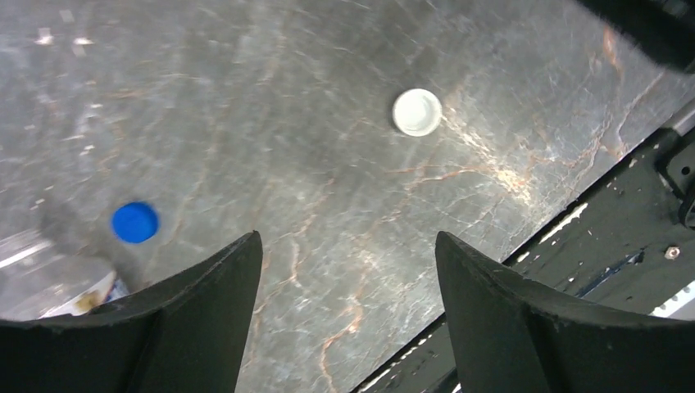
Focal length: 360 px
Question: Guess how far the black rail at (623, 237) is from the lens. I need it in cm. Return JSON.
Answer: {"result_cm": 27.2}

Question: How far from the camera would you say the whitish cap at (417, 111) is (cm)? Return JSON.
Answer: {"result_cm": 24.6}

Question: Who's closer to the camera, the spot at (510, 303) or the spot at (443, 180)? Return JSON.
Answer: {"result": "spot at (510, 303)"}

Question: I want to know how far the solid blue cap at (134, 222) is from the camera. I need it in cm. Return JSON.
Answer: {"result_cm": 25.8}

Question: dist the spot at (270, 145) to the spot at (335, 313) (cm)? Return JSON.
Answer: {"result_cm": 14.4}

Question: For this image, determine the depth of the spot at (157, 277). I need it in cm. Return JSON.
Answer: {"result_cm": 28.2}

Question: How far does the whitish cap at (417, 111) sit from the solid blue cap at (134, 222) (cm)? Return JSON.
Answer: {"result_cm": 21.9}

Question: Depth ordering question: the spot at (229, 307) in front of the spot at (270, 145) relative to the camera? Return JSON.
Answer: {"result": true}

